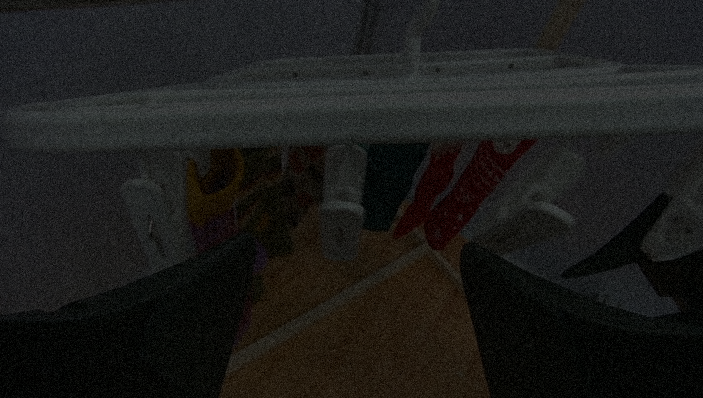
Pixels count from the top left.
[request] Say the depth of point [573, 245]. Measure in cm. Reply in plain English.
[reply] That's 78.3cm.
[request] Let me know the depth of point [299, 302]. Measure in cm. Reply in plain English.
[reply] Estimated at 66.4cm.
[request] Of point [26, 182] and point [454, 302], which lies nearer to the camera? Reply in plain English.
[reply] It's point [26, 182].
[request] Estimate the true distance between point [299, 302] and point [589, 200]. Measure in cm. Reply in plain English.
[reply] Straight line: 60.4cm.
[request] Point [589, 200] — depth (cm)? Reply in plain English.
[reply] Roughly 71.2cm.
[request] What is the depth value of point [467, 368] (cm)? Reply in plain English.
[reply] Roughly 63.7cm.
